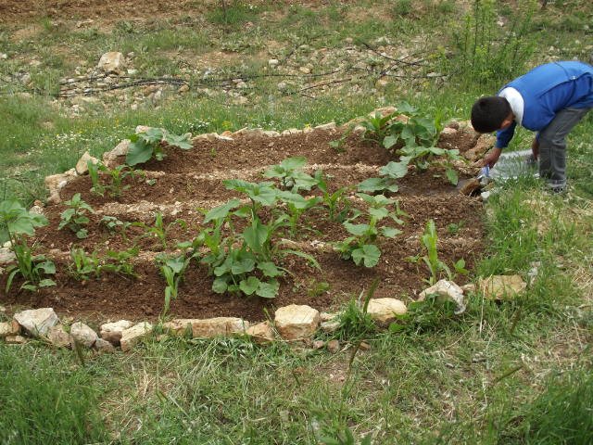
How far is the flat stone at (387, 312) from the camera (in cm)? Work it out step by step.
Edges: (367, 310), (407, 310)
True span ~ 22.8 cm
Span in the image = 407 - 367 = 40 px
Focal length ~ 450 px
Distance = focal length * true span / span in the image = 450 * 22.8 / 40 = 256.5 cm
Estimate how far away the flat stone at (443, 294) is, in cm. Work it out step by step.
Edges: (419, 294), (465, 310)
True span ~ 27.3 cm
Span in the image = sqrt((465 - 419)**2 + (310 - 294)**2) = 49 px
Distance = focal length * true span / span in the image = 450 * 27.3 / 49 = 250.7 cm
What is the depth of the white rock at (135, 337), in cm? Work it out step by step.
Edges: (121, 349), (151, 324)
True span ~ 22.1 cm
Span in the image = sqrt((151 - 121)**2 + (349 - 324)**2) = 39 px
Distance = focal length * true span / span in the image = 450 * 22.1 / 39 = 255.0 cm
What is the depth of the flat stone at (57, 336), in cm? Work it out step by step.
Edges: (47, 335), (69, 335)
True span ~ 13.0 cm
Span in the image = 69 - 47 = 22 px
Distance = focal length * true span / span in the image = 450 * 13.0 / 22 = 265.9 cm
